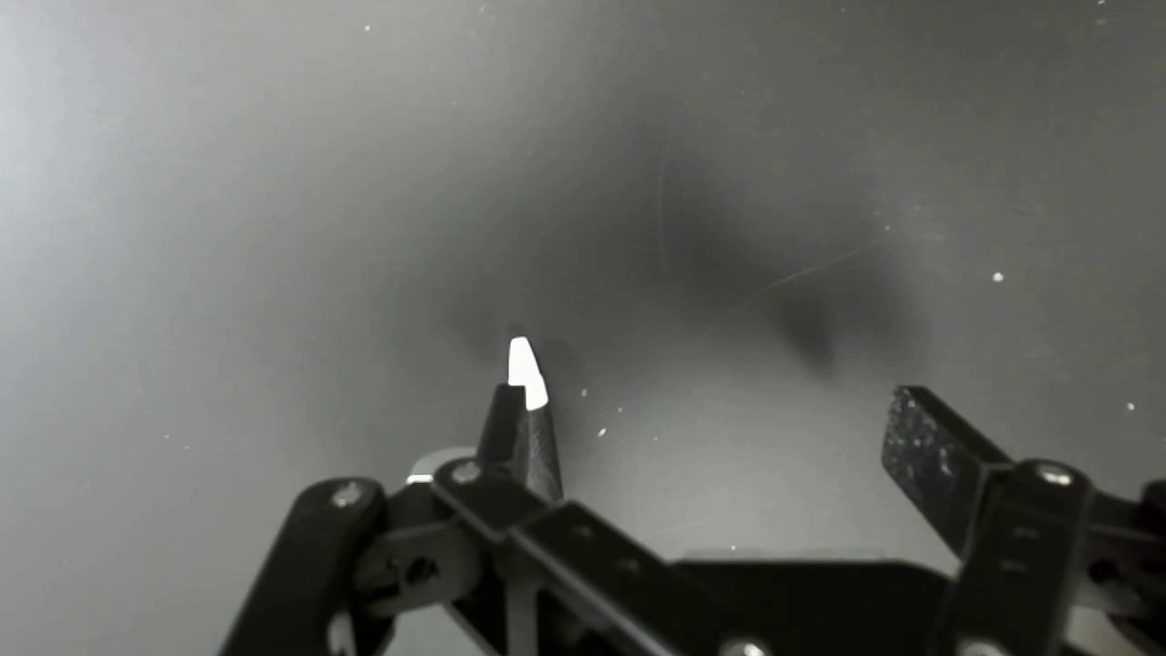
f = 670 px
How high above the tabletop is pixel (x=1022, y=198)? 0.0 centimetres
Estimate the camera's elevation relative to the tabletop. 18.5 centimetres
